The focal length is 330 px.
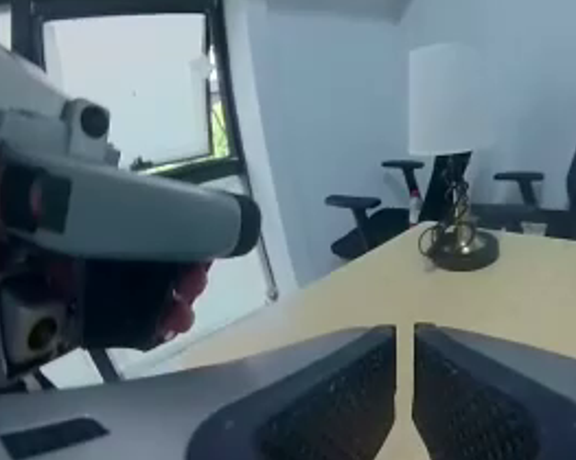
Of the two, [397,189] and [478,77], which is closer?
[478,77]

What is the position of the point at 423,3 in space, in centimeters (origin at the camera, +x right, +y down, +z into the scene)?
(70.1, -128.8, 148.5)

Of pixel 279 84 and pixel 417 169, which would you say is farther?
pixel 417 169

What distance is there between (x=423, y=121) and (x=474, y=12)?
4.535 ft

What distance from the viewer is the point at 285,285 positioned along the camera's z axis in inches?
72.53

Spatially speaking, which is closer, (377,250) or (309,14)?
(377,250)

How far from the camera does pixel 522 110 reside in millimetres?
1220

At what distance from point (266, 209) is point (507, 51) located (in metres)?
1.433

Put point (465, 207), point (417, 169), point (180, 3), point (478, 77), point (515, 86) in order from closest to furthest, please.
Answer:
point (478, 77) → point (465, 207) → point (515, 86) → point (180, 3) → point (417, 169)

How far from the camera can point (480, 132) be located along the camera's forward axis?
42.5 cm

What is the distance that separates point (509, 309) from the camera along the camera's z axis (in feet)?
1.265

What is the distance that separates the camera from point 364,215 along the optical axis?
132.9 centimetres

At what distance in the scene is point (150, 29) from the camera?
148.1 centimetres

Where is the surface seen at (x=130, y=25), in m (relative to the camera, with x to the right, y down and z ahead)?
(-0.815, -0.916, 1.433)

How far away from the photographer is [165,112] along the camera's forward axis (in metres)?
1.694

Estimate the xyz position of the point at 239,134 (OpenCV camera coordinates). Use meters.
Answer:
(-0.257, -0.473, 1.693)

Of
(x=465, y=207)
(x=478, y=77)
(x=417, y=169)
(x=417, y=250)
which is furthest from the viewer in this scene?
(x=417, y=169)

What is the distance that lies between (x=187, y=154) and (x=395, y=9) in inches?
58.70

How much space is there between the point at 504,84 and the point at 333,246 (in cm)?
119.0

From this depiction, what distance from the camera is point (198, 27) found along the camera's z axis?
5.202 feet

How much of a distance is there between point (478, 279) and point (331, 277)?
0.278 m

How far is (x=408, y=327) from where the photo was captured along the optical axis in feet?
1.430

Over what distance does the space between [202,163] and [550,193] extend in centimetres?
172.3
